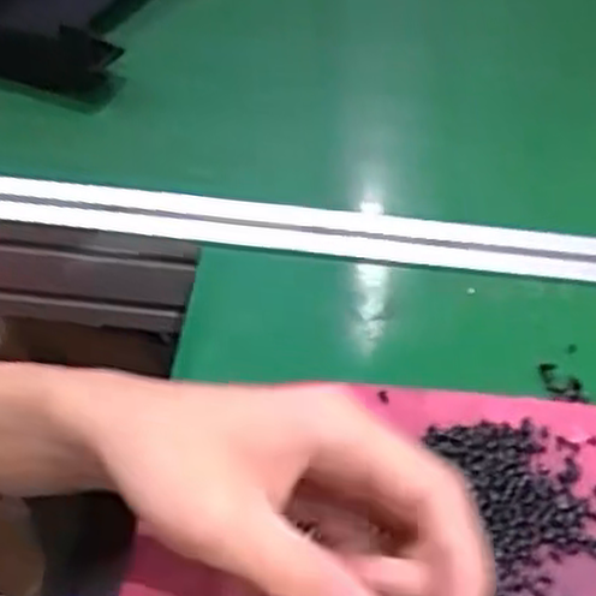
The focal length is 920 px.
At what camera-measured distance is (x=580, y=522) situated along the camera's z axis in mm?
410

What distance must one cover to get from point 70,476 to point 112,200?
255 millimetres

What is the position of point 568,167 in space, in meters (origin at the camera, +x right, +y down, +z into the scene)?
(0.411, -0.198, 1.406)

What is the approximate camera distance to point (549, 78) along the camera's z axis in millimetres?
1275

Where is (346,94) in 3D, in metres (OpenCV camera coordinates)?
(0.071, -0.298, 1.338)

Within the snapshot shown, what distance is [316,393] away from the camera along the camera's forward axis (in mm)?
305

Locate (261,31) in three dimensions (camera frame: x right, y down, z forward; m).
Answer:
(-0.050, -0.363, 1.239)

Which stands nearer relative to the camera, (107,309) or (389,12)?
(107,309)

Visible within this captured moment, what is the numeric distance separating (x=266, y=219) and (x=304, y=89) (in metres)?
0.803

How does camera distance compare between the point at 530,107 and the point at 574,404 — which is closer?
the point at 574,404

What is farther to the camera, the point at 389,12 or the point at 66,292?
the point at 389,12

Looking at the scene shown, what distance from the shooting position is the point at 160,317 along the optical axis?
0.589m

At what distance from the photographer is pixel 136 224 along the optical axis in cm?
54.6

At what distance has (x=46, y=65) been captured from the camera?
0.645 m

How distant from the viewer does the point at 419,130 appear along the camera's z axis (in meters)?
1.384

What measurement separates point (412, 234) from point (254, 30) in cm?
75.8

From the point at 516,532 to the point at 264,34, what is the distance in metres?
0.966

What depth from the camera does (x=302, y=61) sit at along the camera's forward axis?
50.34 inches

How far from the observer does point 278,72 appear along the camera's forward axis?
1.296m

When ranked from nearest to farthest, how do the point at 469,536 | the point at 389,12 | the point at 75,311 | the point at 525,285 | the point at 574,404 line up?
the point at 469,536 < the point at 574,404 < the point at 525,285 < the point at 75,311 < the point at 389,12

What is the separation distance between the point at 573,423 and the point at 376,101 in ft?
3.169

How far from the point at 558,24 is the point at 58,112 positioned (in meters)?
0.788

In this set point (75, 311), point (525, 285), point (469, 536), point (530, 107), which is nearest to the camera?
point (469, 536)
